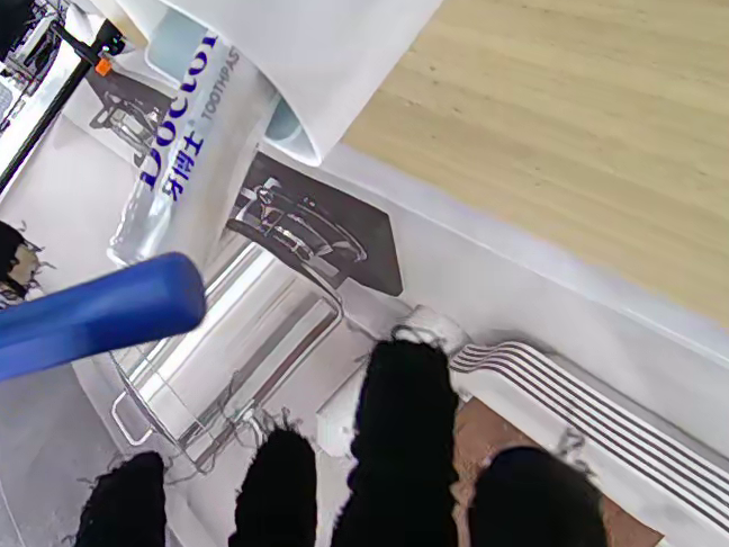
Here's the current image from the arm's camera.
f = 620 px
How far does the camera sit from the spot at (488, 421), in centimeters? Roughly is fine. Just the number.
54
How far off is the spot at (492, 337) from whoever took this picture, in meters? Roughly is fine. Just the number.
0.58
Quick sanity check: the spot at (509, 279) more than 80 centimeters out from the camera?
No
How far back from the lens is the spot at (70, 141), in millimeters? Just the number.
968
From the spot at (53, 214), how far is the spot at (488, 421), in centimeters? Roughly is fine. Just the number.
75
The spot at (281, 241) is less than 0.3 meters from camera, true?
No
